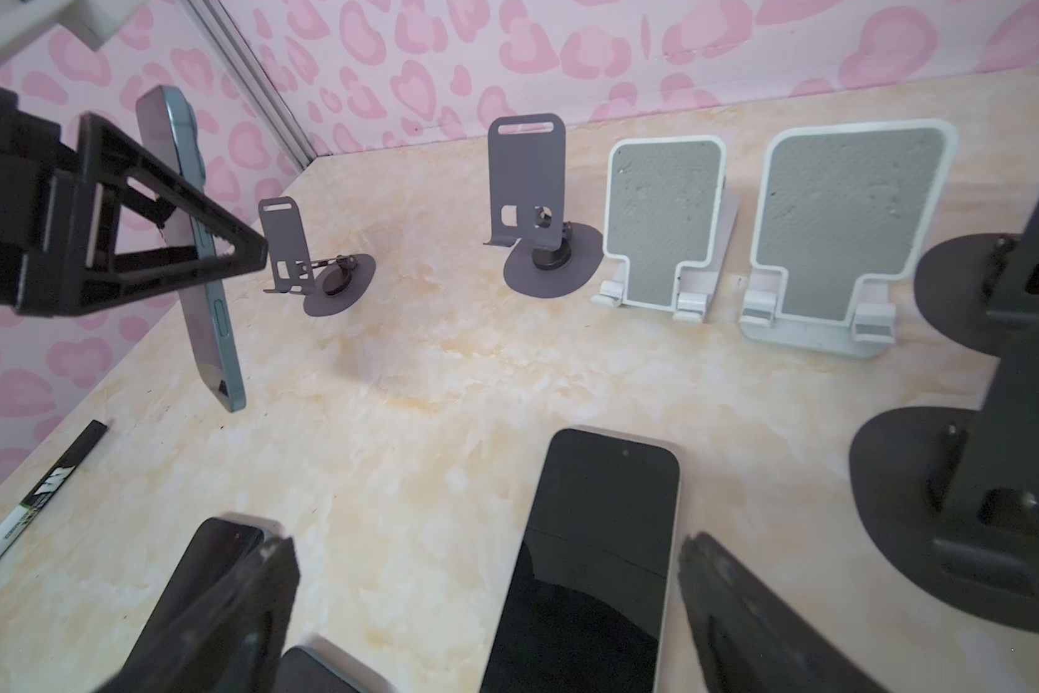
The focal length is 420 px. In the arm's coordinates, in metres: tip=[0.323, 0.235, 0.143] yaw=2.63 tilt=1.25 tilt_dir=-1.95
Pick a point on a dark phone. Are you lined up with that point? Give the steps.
Dark phone: at (223, 541)
Where the gripper would land if it went straight down: (592, 653)
Error right in the picture ≈ -0.235 m
Error up in the picture ≈ 0.064 m
Picture right, in the arm's axes = (cos(yaw), sin(yaw)) = (cos(2.63), sin(2.63)) = (-0.872, 0.490)
Picture up, in the arm's axes = (-sin(yaw), cos(yaw)) = (-0.490, -0.872)
Move = error right × picture right + error up × picture up = -0.235 × (-0.872, 0.490) + 0.064 × (-0.490, -0.872) = (0.174, -0.171) m
Target = tip + move = (0.323, 0.235) + (0.174, -0.171) = (0.497, 0.064) m
Length of the move = √(0.174² + (-0.171)²) = 0.244 m
Lined up (within 0.02 m)? 0.244 ≥ 0.02, so no
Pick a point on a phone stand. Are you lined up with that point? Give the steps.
Phone stand: at (552, 263)
Where the gripper would land if it went straight down: (592, 653)
Error right in the picture ≈ 0.009 m, ignoring height (the point only appears left of the landing spot because of the viewpoint)
Error up in the picture ≈ 0.240 m
Picture right, in the arm's axes = (cos(yaw), sin(yaw)) = (cos(2.63), sin(2.63)) = (-0.872, 0.490)
Picture up, in the arm's axes = (-sin(yaw), cos(yaw)) = (-0.490, -0.872)
Move = error right × picture right + error up × picture up = 0.009 × (-0.872, 0.490) + 0.240 × (-0.490, -0.872) = (-0.125, -0.205) m
Target = tip + move = (0.323, 0.235) + (-0.125, -0.205) = (0.198, 0.030) m
Length of the move = √((-0.125)² + (-0.205)²) = 0.240 m
Lined up (within 0.02 m)? 0.240 ≥ 0.02, so no
